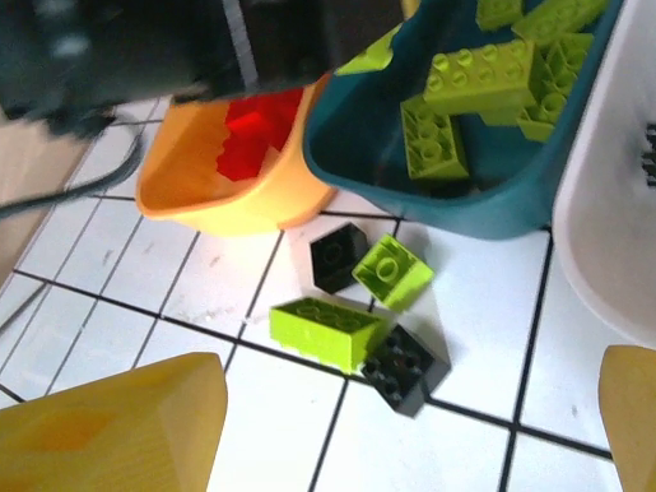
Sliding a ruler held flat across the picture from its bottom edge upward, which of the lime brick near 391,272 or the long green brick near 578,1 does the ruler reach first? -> the lime brick
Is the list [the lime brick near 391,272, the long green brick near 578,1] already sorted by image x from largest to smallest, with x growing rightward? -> no
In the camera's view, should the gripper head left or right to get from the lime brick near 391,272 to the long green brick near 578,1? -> right
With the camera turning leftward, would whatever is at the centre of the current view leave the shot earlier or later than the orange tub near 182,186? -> earlier
